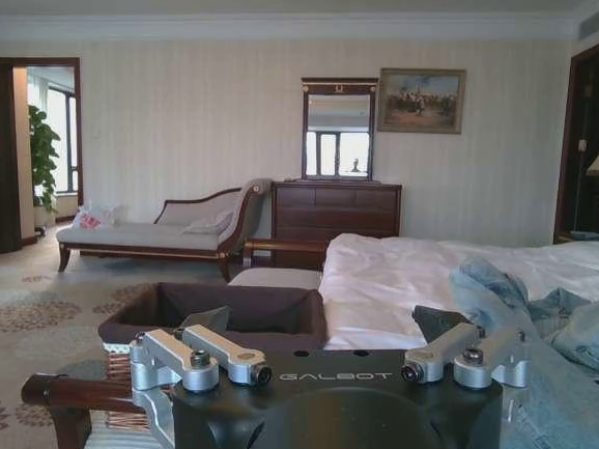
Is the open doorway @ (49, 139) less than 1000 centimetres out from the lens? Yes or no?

yes

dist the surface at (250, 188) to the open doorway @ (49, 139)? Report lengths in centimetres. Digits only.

321.7

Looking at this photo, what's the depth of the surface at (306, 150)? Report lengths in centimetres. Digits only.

404.8

